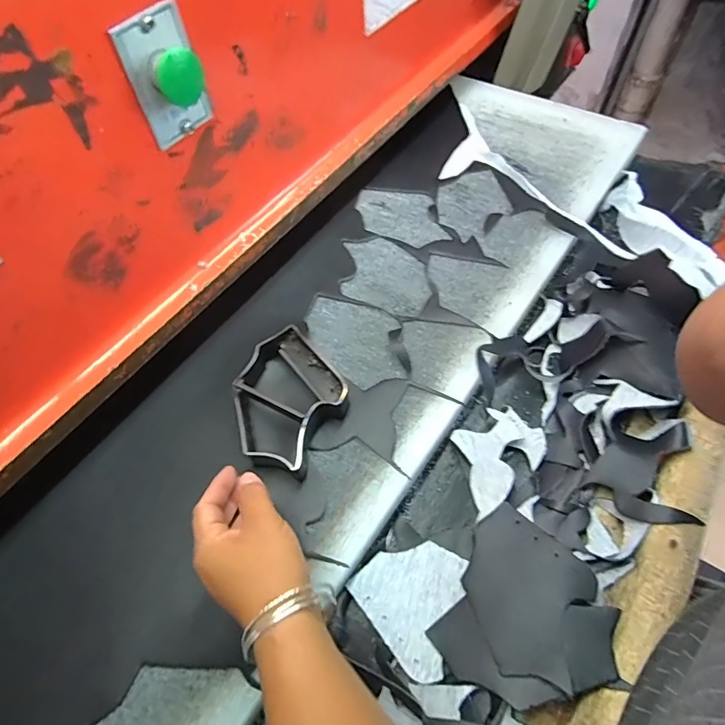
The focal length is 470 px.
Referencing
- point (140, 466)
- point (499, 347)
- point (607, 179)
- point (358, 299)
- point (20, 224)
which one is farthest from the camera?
point (607, 179)

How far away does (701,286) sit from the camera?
1.514 ft

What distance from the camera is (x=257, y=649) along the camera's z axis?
10.90 inches

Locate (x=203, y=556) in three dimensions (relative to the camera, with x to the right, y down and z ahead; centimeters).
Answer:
(-10.8, 13.2, 31.7)

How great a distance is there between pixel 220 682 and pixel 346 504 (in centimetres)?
16.2

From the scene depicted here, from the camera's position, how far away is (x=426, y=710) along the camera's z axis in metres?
0.343

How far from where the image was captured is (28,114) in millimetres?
304

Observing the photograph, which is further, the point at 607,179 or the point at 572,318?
the point at 607,179

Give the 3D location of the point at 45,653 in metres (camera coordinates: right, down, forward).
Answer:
(-0.247, 0.227, 0.364)

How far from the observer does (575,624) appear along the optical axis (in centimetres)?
35.3

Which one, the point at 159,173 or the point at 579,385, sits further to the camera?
the point at 579,385

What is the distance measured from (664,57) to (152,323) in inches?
74.20

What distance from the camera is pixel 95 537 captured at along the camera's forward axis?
1.366 feet

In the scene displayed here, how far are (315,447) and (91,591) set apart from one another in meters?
0.220

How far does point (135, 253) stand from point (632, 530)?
19.57 inches

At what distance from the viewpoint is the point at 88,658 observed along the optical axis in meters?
0.360

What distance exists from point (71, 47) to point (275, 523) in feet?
1.129

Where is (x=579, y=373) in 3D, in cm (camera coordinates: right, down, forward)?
(23.3, 1.2, 50.1)

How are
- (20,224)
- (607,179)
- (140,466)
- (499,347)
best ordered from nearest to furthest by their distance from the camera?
(20,224) → (140,466) → (499,347) → (607,179)

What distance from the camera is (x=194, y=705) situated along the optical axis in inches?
13.53

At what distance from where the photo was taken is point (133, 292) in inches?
17.59

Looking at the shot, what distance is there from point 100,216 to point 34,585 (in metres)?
0.316

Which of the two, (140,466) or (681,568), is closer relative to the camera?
(681,568)
